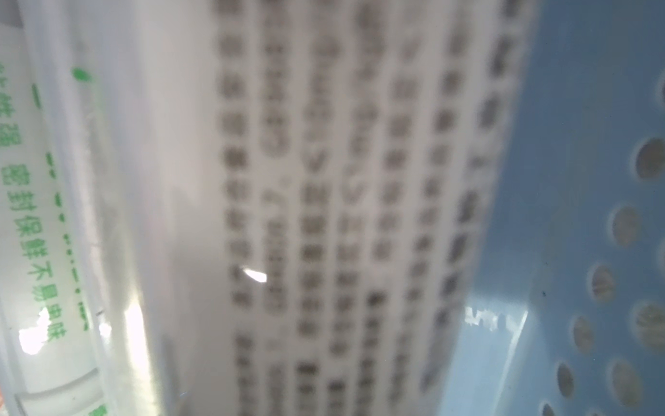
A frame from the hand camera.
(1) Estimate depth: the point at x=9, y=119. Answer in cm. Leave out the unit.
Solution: 7.5
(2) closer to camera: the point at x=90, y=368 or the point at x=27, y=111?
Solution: point at x=27, y=111
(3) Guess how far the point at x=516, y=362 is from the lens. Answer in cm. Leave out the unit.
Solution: 12.6
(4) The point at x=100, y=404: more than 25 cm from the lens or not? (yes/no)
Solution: No
